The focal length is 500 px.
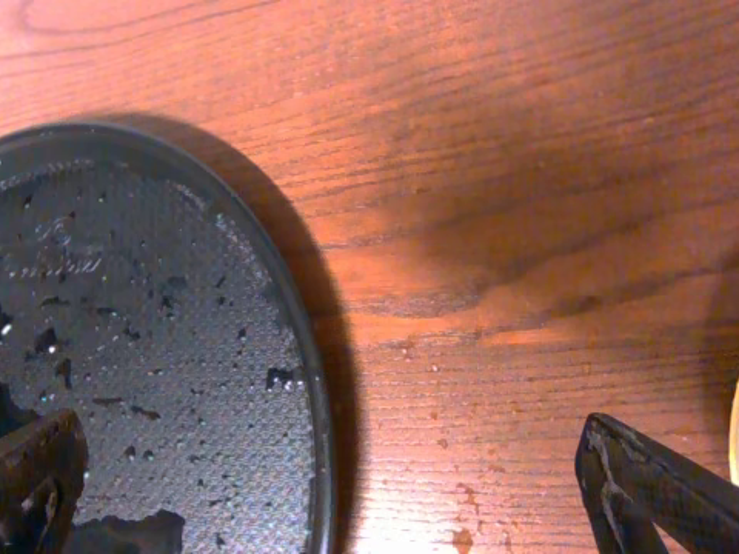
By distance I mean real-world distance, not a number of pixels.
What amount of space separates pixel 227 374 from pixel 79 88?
8.64 inches

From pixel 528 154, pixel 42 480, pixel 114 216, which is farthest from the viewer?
pixel 114 216

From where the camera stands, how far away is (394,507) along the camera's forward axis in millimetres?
205

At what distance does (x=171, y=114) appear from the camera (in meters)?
0.28

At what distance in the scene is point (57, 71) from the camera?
1.031ft

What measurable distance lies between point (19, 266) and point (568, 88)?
31.2 cm

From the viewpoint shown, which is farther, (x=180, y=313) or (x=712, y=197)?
(x=180, y=313)

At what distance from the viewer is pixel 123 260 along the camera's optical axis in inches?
10.34

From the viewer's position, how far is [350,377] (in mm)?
221

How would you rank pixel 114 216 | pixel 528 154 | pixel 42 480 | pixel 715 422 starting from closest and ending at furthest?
pixel 42 480 → pixel 715 422 → pixel 528 154 → pixel 114 216

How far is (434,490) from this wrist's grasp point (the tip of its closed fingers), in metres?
0.12

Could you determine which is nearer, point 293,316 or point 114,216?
point 293,316

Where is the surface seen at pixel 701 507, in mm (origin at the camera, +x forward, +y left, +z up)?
(66, -41, -29)

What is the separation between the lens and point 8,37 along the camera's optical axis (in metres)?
0.34

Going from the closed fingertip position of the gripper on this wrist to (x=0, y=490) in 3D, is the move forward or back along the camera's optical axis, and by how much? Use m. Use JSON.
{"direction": "back", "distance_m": 0.024}

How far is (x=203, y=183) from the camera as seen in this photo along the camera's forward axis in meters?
0.25

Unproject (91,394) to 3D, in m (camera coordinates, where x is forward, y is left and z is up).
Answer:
(0.250, 0.147, -0.062)

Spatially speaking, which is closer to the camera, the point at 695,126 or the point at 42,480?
the point at 42,480

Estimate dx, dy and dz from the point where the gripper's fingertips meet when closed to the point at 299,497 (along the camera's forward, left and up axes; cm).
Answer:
(11.7, 2.1, -6.0)

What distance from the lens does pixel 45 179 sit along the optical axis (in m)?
0.28

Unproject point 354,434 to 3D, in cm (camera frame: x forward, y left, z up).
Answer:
(21.5, 0.7, -6.8)

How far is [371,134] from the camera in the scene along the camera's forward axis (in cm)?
24.4

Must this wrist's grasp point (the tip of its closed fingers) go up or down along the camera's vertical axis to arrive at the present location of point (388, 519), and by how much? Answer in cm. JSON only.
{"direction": "down", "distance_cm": 6.4}

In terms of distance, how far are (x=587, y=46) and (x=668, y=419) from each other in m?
0.16

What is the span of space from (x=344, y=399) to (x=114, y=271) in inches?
5.78

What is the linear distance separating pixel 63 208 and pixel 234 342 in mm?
145

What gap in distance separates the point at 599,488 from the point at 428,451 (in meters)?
0.13
